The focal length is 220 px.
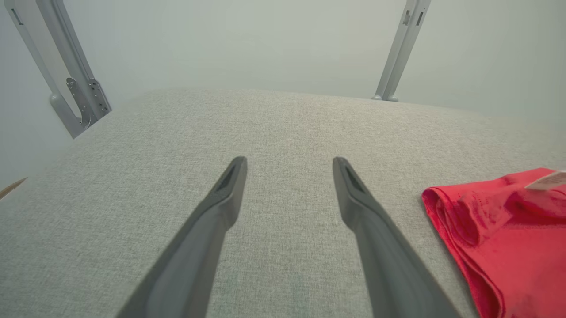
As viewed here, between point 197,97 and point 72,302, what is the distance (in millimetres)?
295

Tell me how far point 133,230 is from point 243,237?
0.09 m

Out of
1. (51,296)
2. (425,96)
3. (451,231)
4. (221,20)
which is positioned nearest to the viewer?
(51,296)

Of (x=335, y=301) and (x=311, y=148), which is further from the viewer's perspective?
(x=311, y=148)

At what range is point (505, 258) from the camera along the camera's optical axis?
6.29 inches

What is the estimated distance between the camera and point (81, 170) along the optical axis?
22.4 cm

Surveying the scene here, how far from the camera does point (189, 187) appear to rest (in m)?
0.21

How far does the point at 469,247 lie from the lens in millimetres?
165

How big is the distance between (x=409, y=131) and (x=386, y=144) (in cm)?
5.6

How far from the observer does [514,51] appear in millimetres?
584

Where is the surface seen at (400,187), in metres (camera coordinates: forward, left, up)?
(0.225, -0.123, -0.037)

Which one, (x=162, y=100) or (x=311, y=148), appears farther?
(x=162, y=100)

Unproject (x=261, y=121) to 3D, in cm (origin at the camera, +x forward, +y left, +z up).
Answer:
(30.4, 3.1, 4.3)

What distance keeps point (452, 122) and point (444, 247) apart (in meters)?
0.24

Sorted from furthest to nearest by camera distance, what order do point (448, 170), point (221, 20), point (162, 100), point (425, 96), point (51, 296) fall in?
1. point (425, 96)
2. point (221, 20)
3. point (162, 100)
4. point (448, 170)
5. point (51, 296)

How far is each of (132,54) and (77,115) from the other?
0.982ft

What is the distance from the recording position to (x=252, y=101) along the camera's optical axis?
352 millimetres

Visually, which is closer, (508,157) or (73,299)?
(73,299)

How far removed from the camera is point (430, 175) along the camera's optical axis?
0.24 m

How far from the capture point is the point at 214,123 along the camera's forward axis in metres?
0.30

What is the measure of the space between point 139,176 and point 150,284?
201mm

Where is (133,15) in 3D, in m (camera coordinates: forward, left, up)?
(0.522, 0.377, 0.345)

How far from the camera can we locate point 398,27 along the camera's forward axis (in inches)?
21.02
